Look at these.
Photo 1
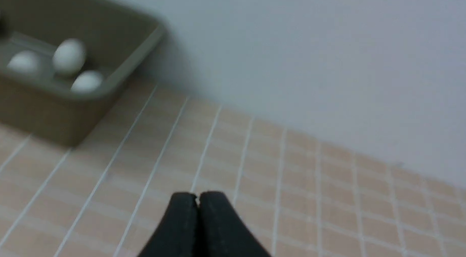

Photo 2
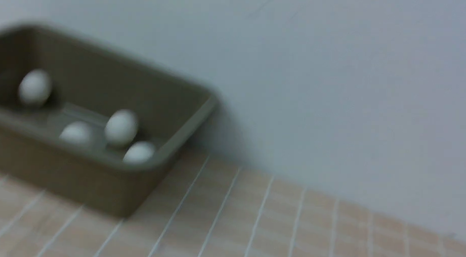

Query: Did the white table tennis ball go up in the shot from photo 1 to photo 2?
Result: No.
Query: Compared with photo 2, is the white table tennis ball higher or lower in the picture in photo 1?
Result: Higher.
